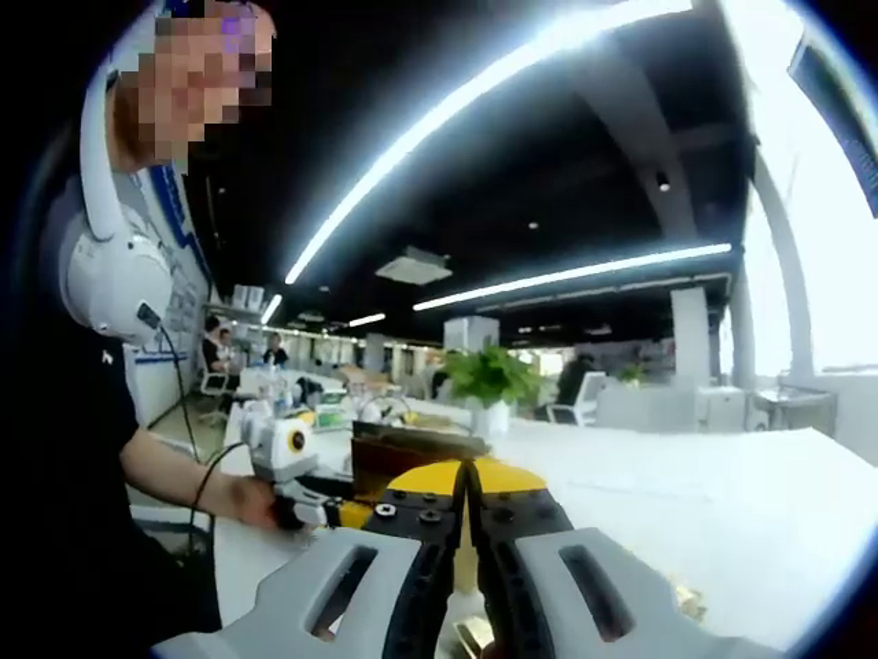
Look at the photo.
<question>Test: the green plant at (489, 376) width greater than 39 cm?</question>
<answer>Nope</answer>
